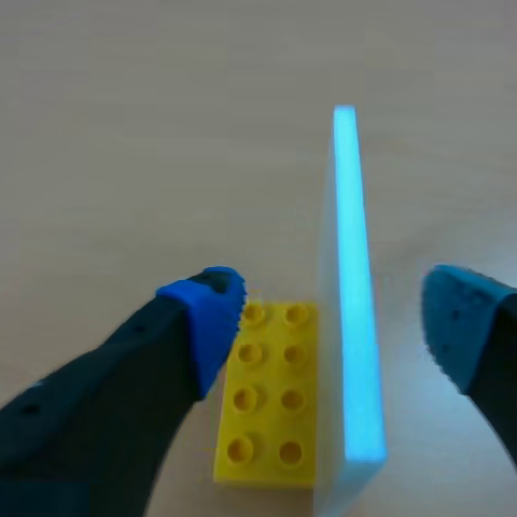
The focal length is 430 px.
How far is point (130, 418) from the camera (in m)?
0.081
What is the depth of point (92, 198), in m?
0.217
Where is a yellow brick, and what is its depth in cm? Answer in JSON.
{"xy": [266, 441], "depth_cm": 13.7}
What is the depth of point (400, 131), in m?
0.255
